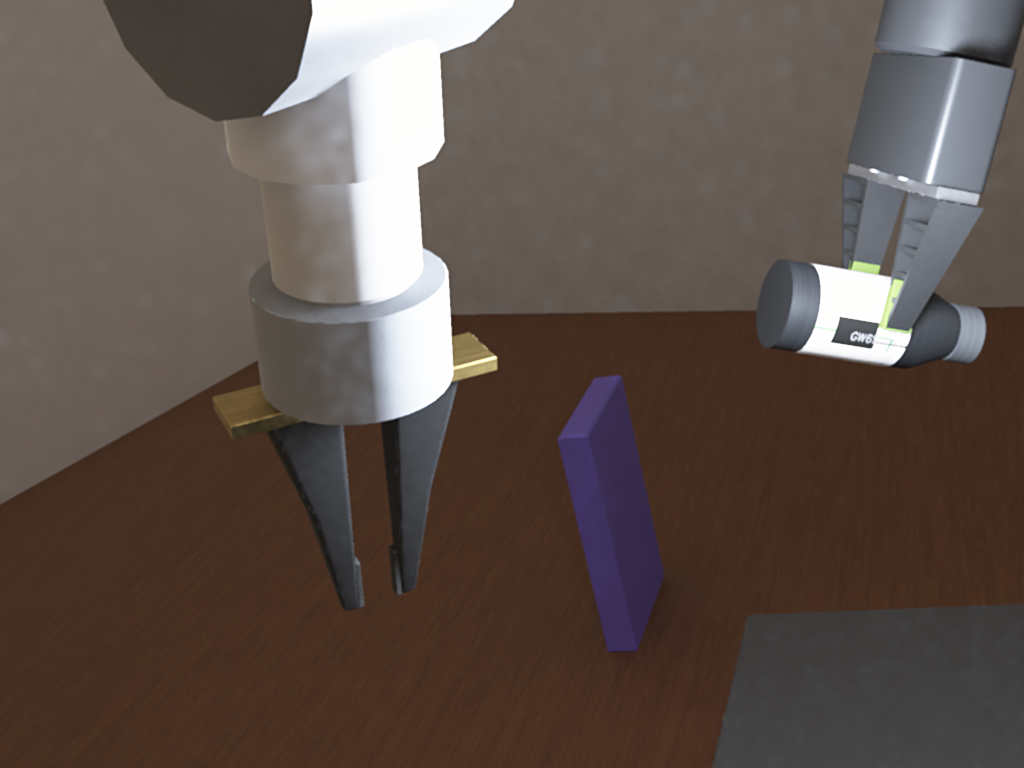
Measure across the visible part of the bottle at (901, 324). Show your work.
Physical span ≈ 11.5 cm
Endpoints: (758, 300), (984, 338)
Span in pixels = √((984 - 758)² + (338 - 300)²) = 229 px
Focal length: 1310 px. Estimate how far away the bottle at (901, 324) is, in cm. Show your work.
Depth = focal length × physical span / span in pixels = 1310 × 11.5 / 229 = 65.8 cm
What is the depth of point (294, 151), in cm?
40.6
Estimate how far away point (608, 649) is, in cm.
218.2
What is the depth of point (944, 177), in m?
0.605
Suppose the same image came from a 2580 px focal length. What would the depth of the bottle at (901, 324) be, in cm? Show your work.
Depth = focal length × physical span / span in pixels = 2580 × 11.5 / 229 = 129.6 cm
